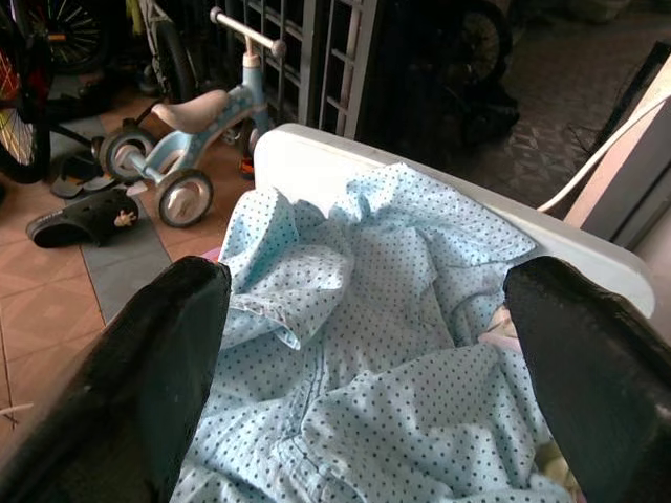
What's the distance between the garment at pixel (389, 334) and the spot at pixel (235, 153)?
about 3.9 feet
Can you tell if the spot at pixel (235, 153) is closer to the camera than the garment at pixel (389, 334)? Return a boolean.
false
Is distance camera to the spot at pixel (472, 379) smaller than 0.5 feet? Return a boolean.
false
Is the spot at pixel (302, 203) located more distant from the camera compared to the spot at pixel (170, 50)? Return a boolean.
false
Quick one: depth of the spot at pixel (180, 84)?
about 4.0 feet
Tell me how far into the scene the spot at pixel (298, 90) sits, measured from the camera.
about 4.2 feet
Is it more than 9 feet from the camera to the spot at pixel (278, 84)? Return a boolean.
false
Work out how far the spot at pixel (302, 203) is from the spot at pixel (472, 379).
about 0.5 feet
